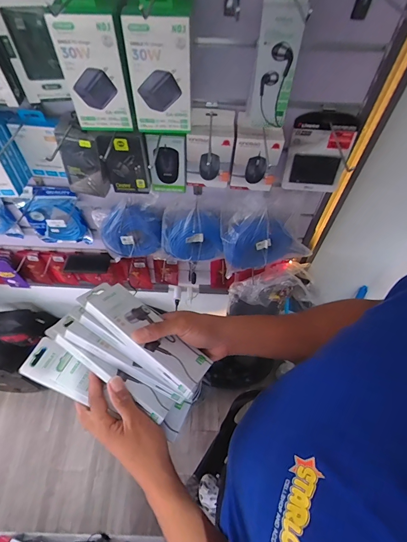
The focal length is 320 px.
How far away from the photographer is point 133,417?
39.8 centimetres

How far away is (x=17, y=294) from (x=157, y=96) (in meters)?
1.261

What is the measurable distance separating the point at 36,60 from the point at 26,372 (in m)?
0.503

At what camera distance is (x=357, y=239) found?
1.030 metres

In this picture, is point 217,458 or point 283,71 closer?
point 283,71

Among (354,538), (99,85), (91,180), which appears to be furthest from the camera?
(91,180)

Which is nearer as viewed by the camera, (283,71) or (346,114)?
(283,71)

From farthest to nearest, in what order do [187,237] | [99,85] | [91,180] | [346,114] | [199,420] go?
[199,420], [187,237], [91,180], [346,114], [99,85]

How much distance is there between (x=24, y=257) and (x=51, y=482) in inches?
48.28

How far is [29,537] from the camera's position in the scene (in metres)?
1.428

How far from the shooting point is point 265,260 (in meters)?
0.937

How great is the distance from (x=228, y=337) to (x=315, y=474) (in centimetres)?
22.3

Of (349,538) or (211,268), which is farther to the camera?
(211,268)

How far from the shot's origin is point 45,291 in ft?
4.362

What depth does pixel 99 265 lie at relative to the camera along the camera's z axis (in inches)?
41.73

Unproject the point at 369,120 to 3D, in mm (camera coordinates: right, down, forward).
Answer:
(343, -312, 654)

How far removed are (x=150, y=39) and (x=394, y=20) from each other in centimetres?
34.3

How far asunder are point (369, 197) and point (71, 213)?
824mm

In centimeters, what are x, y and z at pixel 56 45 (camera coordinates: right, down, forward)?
(-20.5, -31.4, 43.9)

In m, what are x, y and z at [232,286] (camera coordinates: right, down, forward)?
(0.100, 0.055, 1.108)

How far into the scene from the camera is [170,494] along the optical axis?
0.375 m

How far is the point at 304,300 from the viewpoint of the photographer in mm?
1077

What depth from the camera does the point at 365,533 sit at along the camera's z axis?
7.30 inches
